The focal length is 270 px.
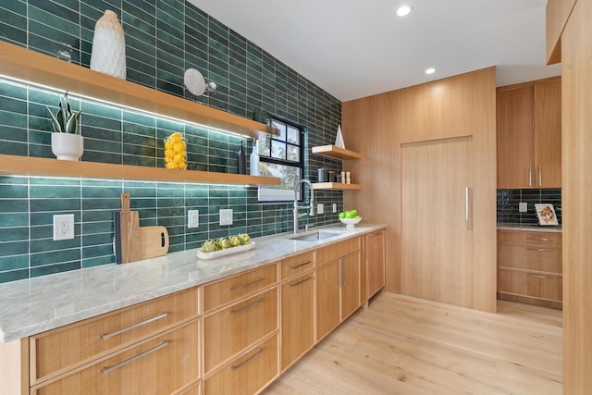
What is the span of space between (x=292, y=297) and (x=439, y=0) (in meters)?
2.30

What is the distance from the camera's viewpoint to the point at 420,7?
6.37ft

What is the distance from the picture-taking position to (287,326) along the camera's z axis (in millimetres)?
1791

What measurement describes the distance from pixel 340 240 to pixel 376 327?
3.15 feet

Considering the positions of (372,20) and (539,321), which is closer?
(372,20)

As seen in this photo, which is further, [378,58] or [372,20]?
[378,58]

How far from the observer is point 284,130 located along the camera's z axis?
2.84m

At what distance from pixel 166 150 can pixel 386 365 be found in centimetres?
214

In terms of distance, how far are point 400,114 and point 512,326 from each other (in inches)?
101

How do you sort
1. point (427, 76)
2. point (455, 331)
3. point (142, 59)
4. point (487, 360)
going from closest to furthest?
point (142, 59)
point (487, 360)
point (455, 331)
point (427, 76)

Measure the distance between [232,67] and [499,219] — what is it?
3892 mm

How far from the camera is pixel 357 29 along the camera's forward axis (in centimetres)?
220

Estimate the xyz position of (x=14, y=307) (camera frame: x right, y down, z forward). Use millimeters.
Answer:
(-933, 365, 886)

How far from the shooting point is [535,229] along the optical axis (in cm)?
304

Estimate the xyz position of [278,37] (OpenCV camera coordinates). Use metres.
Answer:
(-0.15, -1.38, 2.31)

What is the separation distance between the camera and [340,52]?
8.43 feet

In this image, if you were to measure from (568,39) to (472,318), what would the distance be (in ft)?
8.26

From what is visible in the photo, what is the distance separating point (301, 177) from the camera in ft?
10.0

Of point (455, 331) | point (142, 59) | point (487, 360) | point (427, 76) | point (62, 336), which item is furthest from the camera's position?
point (427, 76)

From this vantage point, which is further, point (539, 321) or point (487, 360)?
point (539, 321)

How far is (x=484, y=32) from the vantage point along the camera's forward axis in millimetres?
2268

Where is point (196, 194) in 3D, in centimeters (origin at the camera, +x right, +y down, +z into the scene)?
(-69, -2, 187)

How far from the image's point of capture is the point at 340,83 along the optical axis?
3.26 metres
